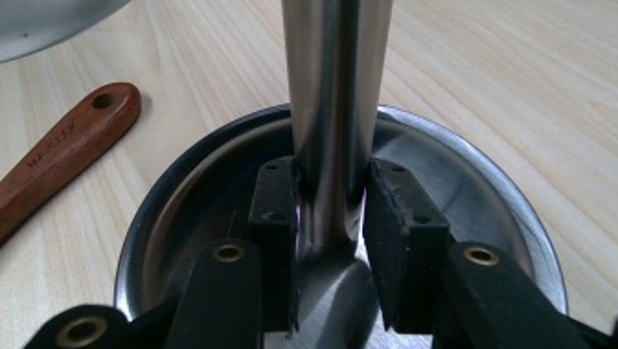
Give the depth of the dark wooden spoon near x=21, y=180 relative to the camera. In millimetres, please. 145
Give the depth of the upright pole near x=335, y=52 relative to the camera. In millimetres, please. 58
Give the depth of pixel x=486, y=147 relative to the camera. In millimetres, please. 169
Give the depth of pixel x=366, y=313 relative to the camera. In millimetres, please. 105
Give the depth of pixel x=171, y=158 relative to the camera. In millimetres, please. 168
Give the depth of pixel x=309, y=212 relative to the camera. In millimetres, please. 99
